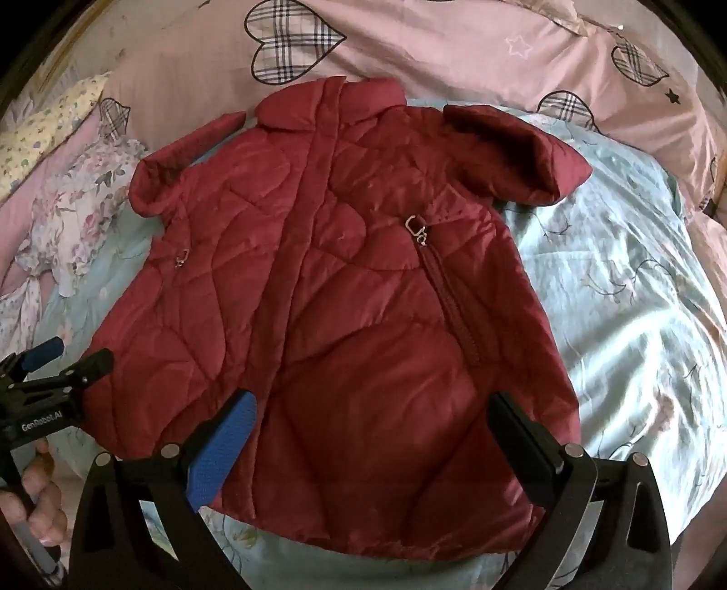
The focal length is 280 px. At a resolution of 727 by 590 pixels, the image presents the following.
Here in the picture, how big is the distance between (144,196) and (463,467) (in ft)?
1.638

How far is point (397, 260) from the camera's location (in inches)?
9.87

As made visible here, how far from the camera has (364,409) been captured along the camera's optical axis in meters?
0.165

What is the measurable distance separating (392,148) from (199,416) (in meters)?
0.390

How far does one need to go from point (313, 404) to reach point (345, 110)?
0.431 metres

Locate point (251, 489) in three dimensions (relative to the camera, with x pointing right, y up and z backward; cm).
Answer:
(-8.3, -12.8, -15.6)

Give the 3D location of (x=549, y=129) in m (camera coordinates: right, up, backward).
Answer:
(0.339, 0.337, -0.361)

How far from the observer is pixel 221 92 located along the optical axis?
0.389 m

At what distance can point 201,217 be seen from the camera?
1.052 feet

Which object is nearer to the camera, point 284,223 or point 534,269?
point 534,269

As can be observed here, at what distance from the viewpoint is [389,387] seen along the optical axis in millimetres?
170

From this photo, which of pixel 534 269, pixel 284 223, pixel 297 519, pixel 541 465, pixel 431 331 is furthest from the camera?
pixel 284 223

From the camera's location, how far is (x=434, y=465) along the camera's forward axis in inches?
5.63

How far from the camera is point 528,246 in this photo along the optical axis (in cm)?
26.4

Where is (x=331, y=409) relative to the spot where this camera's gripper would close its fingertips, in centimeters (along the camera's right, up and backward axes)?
(-2.5, -2.9, -4.5)

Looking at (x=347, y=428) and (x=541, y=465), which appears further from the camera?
(x=347, y=428)

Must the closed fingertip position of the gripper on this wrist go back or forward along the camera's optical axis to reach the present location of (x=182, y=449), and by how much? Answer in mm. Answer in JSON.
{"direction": "back", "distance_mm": 63}

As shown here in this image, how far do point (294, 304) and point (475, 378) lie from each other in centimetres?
16.1

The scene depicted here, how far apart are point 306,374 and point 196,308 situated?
0.508 ft

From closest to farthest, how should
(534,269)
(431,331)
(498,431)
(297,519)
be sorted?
(498,431) → (297,519) → (431,331) → (534,269)

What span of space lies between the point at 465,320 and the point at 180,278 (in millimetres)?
311

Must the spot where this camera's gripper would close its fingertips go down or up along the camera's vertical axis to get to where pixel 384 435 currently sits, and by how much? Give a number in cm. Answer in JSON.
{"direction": "down", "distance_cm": 3.9}

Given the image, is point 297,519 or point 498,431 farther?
point 297,519

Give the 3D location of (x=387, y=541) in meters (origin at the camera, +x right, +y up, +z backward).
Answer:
(0.012, -0.142, -0.127)

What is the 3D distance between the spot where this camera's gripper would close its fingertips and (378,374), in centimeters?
5.2

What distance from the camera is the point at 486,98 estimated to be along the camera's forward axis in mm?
391

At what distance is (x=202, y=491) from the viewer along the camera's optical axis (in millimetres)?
61
